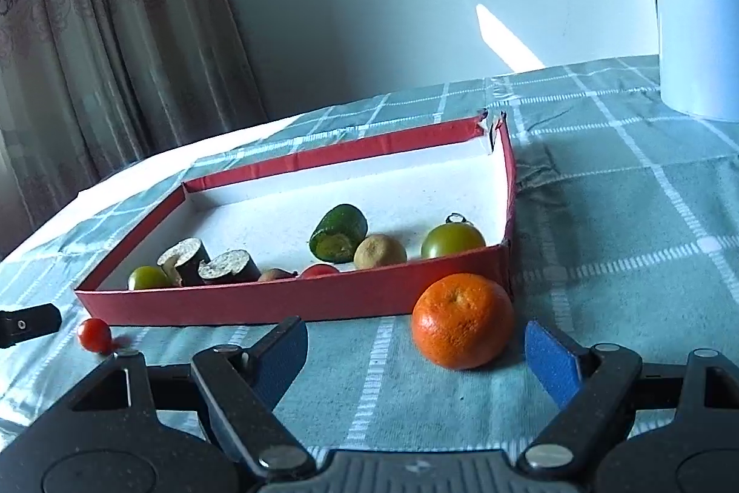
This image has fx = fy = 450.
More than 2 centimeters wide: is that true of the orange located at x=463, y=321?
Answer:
Yes.
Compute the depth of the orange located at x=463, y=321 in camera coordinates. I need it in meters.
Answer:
0.175 meters.
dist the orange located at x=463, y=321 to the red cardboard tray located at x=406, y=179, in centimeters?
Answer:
20.4 centimeters.
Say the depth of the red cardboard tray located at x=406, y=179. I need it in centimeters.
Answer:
36.4 centimeters.
